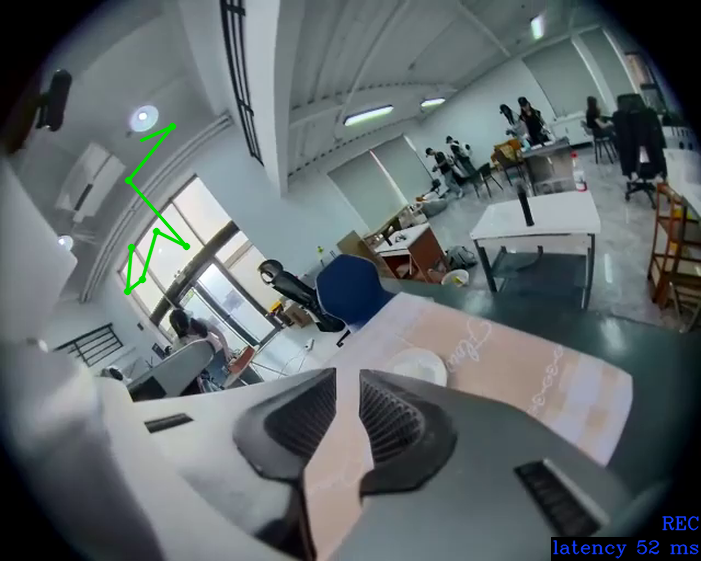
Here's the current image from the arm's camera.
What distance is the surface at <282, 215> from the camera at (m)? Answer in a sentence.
The distance between the lens and the surface at <282, 215> is 3.19 m.

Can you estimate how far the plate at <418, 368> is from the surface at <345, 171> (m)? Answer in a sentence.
The straight-line distance between the surface at <345, 171> and the plate at <418, 368> is 4.45 m.

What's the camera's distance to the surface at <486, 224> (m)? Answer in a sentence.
The surface at <486, 224> appears at a camera distance of 0.82 m.

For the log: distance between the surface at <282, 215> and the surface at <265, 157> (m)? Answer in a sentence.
The surface at <282, 215> and the surface at <265, 157> are 1.27 m apart.

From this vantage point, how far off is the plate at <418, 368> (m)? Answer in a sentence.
Seen from the camera, the plate at <418, 368> lies at a depth of 0.31 m.

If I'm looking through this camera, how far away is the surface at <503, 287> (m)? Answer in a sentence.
The range from the camera to the surface at <503, 287> is 1.02 m.

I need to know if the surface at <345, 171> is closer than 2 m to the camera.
Nope

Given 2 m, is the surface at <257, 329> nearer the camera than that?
Nope

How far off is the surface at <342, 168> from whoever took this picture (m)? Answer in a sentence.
The surface at <342, 168> appears at a camera distance of 3.58 m.

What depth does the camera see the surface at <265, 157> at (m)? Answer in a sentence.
From where the picture was taken, the surface at <265, 157> is about 2.06 m away.

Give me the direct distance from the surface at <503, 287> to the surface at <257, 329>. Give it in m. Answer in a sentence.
A straight line from the surface at <503, 287> to the surface at <257, 329> would be 4.27 m long.

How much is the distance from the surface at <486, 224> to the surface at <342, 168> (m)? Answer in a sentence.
The straight-line distance between the surface at <486, 224> and the surface at <342, 168> is 3.86 m.

